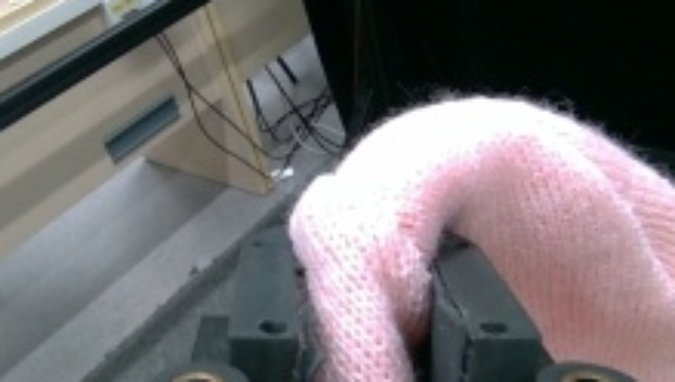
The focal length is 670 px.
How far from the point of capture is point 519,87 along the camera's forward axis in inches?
65.86

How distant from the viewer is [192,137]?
1.877m

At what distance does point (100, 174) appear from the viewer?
4.782 feet

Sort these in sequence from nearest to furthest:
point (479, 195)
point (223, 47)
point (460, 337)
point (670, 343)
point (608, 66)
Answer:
point (460, 337) → point (479, 195) → point (670, 343) → point (608, 66) → point (223, 47)

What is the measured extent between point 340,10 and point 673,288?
1401mm

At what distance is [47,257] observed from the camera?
1834 mm

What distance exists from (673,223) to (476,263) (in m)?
0.065

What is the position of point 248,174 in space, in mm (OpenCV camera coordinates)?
(-249, -44, 1835)

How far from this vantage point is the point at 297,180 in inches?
73.89

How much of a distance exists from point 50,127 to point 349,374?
139.7 centimetres

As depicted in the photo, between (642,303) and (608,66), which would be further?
(608,66)

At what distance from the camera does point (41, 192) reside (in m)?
1.356

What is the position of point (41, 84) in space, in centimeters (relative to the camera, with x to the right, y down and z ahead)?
(-43.6, -15.6, 96.5)

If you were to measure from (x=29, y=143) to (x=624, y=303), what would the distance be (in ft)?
4.499

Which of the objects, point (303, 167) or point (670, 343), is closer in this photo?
point (670, 343)

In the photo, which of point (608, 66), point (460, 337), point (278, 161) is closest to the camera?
point (460, 337)

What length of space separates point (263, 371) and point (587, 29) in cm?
151.2

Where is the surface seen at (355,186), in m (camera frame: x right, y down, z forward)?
(0.002, -0.001, 0.100)

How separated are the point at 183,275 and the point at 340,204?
161.0 centimetres

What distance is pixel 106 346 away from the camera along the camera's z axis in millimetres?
1497

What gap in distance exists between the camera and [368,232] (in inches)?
3.71

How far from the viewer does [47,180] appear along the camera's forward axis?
136.2 cm
